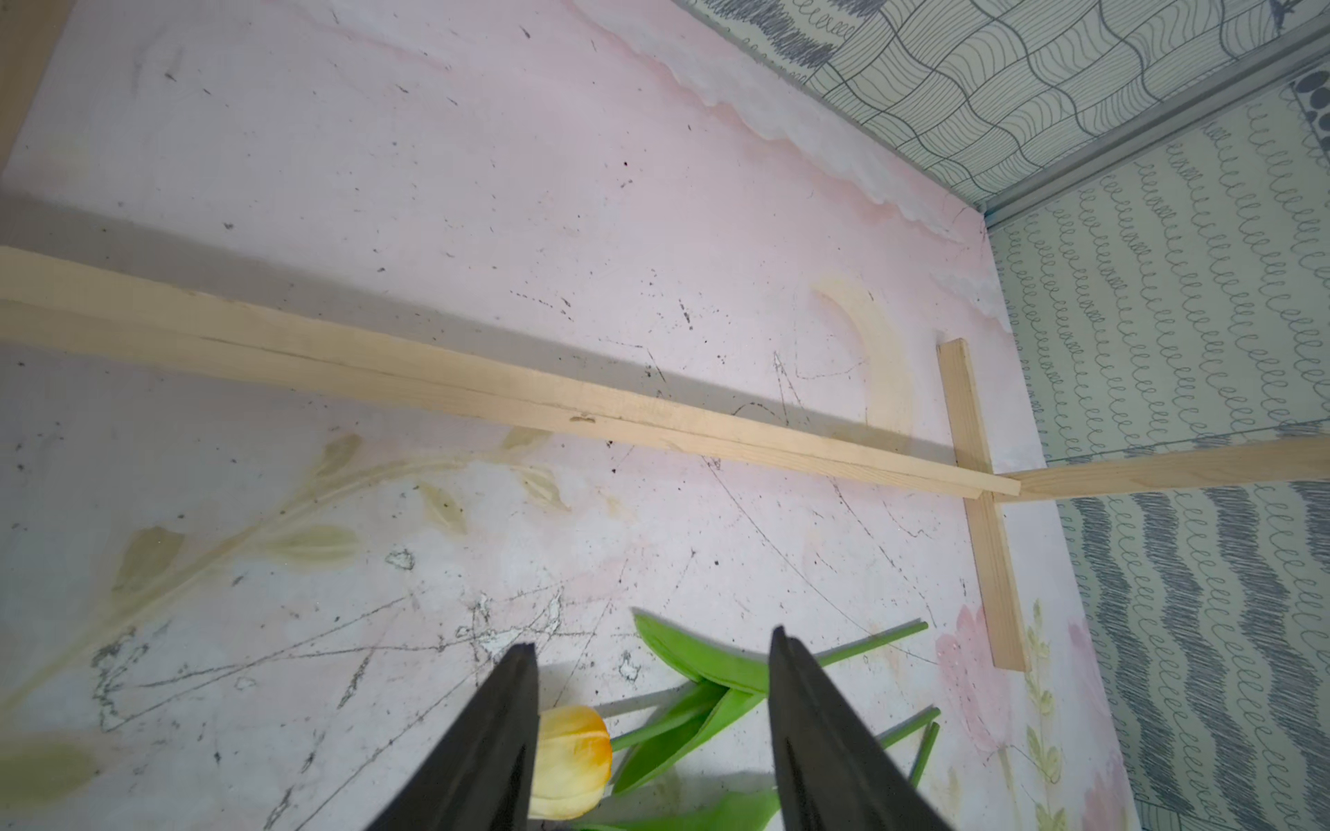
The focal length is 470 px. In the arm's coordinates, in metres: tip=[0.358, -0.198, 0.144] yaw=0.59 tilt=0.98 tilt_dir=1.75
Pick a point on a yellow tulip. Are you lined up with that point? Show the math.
Yellow tulip: pixel (572, 756)
Spot straight below the gripper: (500, 640)
Offset right in the picture ≈ 0.023 m
Offset up in the picture ≈ -0.036 m
Picture right, in the arm's axes = (cos(yaw), sin(yaw)) = (cos(0.59), sin(0.59)) = (0.831, 0.556)
Picture up, in the arm's axes = (-sin(yaw), cos(yaw)) = (-0.556, 0.831)
Move = offset right * picture right + offset up * picture up = 0.023 * (0.831, 0.556) + (-0.036) * (-0.556, 0.831) = (0.039, -0.017) m
Goal = tip + move = (0.358, -0.198) + (0.039, -0.017) = (0.397, -0.215) m
Length of the move = sqrt(0.039^2 + (-0.017)^2) = 0.043 m
Lined up (within 0.02 m)? 0.043 >= 0.02, so no
